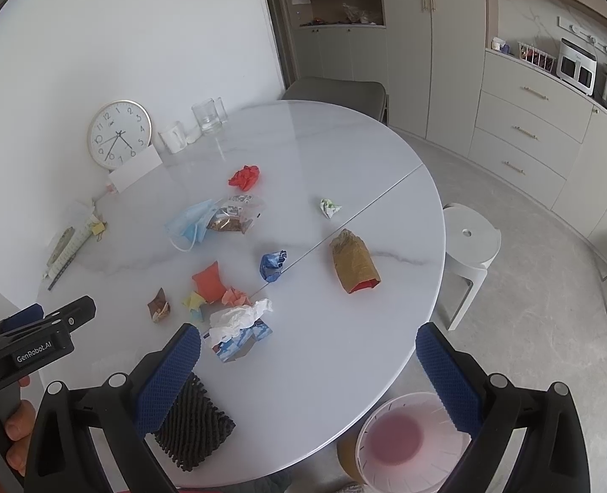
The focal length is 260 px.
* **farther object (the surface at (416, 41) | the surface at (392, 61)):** the surface at (392, 61)
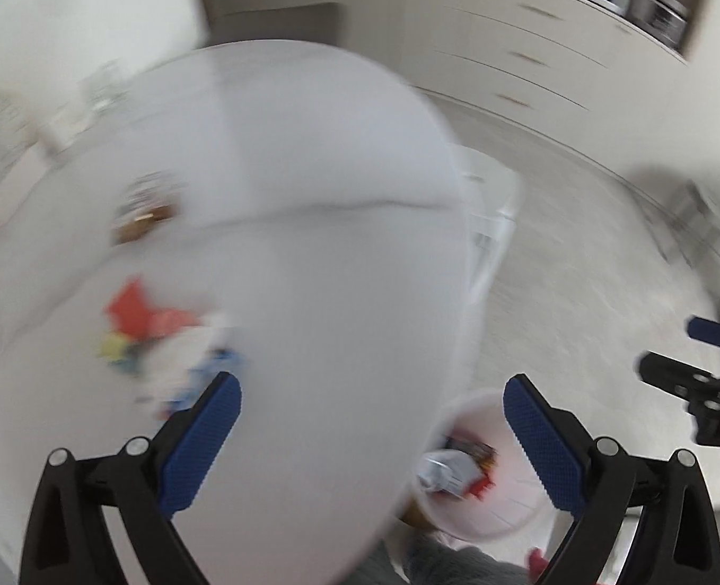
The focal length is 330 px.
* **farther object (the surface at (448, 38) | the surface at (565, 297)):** the surface at (448, 38)
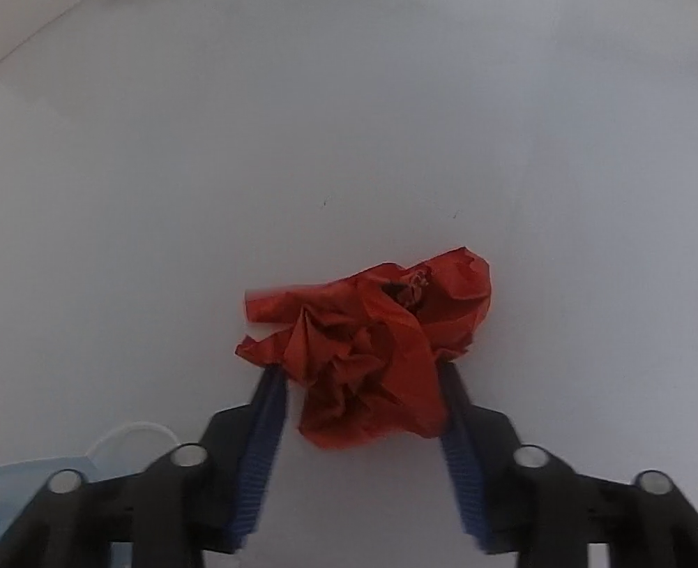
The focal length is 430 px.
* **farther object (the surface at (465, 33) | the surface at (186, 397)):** the surface at (465, 33)
